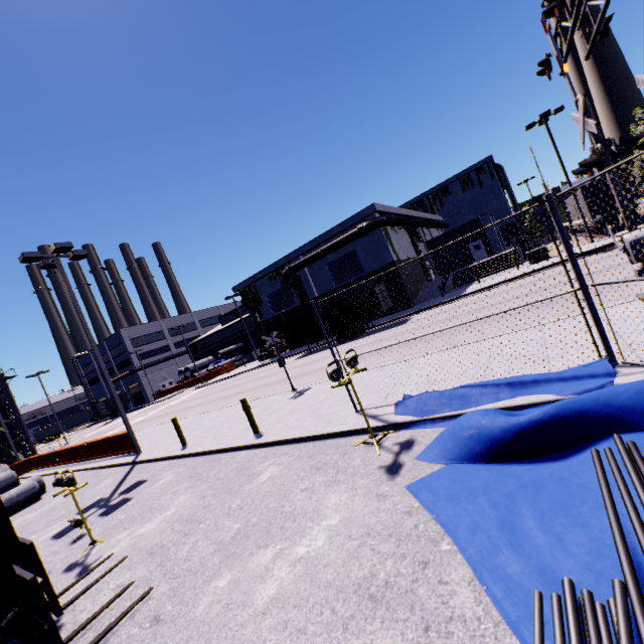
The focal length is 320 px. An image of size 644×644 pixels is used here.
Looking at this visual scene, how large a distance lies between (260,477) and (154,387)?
65134 mm

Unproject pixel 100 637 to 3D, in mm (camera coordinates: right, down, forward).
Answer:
(-2834, 4030, 4113)

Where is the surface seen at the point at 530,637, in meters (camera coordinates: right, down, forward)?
(1.53, 2.31, 2.36)

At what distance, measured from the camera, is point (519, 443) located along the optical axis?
165 inches

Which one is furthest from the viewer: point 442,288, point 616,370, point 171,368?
point 171,368

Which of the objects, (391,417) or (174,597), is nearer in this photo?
(174,597)

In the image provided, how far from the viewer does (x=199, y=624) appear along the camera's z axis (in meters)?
3.79

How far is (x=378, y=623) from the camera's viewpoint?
2.96 metres

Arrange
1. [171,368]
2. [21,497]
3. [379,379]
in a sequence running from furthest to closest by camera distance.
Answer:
[171,368]
[21,497]
[379,379]

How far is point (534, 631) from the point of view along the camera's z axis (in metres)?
2.36

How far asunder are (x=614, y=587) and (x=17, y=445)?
2316 inches

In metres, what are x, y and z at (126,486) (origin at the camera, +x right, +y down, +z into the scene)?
(-6.59, 5.54, 10.84)

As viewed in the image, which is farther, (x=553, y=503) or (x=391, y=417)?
(x=391, y=417)

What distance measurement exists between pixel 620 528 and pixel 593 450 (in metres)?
1.18

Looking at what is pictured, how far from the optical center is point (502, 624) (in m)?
2.55

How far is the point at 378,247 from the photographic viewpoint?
3180 cm

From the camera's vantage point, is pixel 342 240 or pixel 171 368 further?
pixel 171 368

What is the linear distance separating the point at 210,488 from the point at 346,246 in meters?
29.4

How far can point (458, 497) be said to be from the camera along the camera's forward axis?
13.1ft

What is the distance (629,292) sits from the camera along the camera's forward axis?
9.85 m

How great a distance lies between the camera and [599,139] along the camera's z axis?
7676 millimetres

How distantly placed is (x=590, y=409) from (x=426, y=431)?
274 centimetres

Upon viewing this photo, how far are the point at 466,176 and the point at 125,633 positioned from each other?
61903 mm
